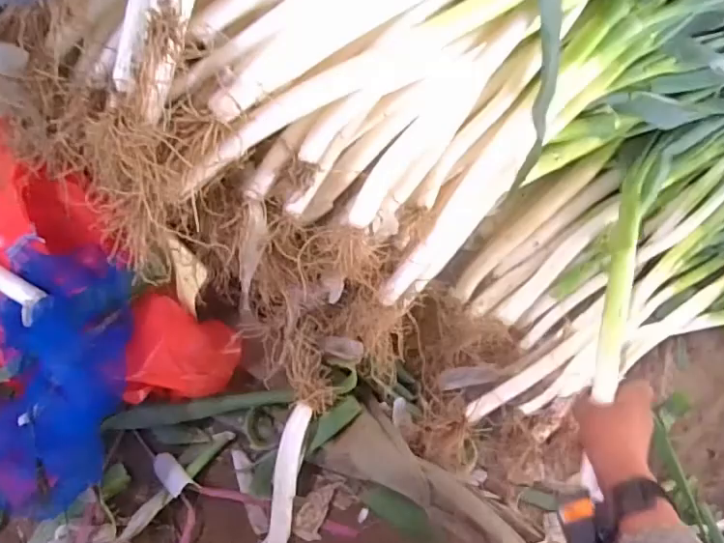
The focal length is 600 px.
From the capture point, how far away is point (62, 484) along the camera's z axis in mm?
542

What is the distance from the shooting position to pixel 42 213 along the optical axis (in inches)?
22.55

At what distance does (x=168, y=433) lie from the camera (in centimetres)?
60.5

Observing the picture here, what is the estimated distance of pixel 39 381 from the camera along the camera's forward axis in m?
0.529

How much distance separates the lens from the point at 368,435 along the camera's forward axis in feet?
1.874

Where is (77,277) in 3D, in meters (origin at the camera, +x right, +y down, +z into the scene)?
(-0.290, -0.007, 0.555)

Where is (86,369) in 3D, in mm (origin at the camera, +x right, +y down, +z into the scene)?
(-264, 78, 517)

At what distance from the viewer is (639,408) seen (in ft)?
1.636

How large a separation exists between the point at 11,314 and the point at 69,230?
0.105 metres

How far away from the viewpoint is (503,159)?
0.571 metres

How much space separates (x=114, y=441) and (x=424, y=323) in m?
0.366

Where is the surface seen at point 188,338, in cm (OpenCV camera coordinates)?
(-17.0, 5.8, 56.1)

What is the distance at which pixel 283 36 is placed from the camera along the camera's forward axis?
39.6cm

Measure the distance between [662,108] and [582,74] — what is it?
203mm

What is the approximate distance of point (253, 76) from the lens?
0.385 metres
